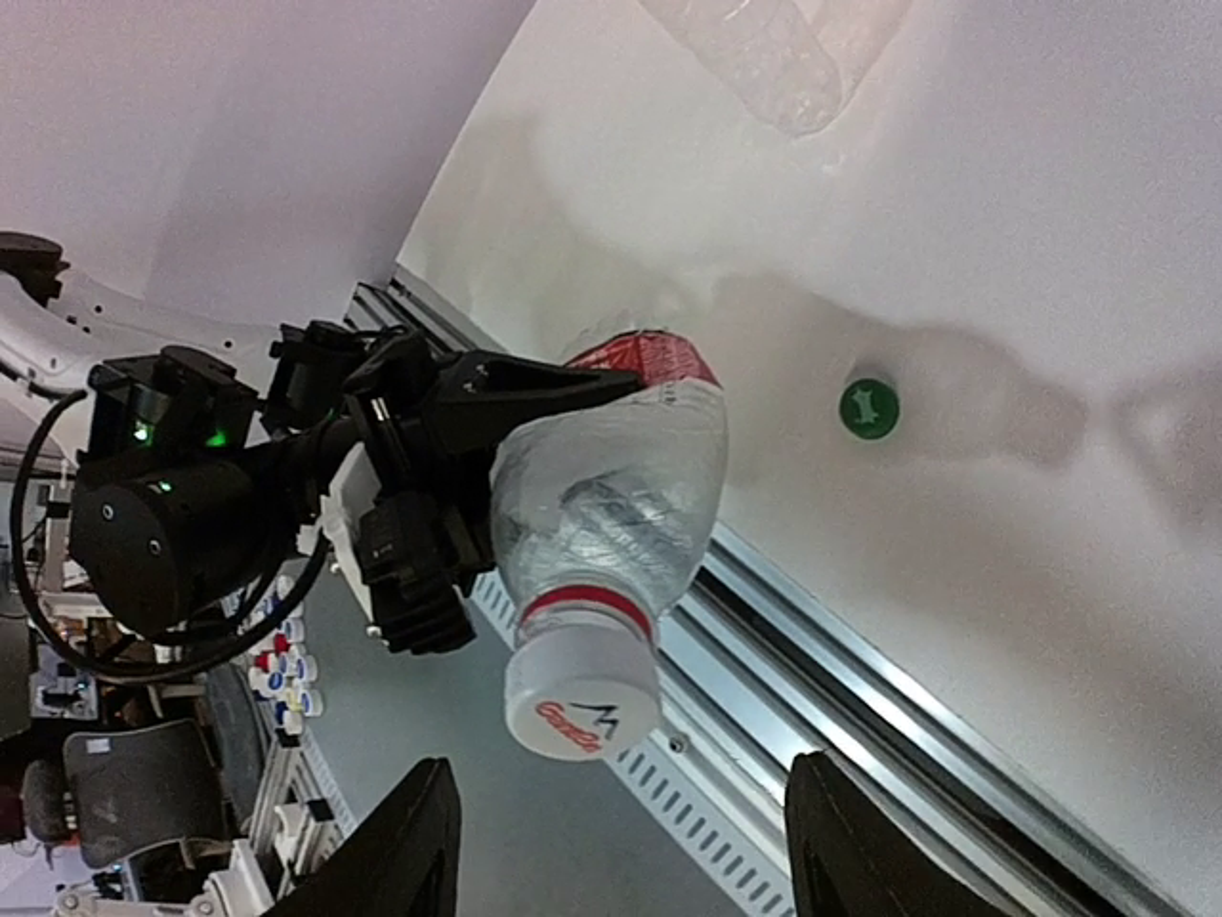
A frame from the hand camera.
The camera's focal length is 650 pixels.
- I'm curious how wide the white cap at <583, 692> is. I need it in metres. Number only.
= 0.03
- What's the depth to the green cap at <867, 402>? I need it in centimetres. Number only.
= 30
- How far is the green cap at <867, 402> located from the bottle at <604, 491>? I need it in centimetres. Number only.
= 18
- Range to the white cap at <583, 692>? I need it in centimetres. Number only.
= 11
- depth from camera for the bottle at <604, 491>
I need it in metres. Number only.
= 0.18
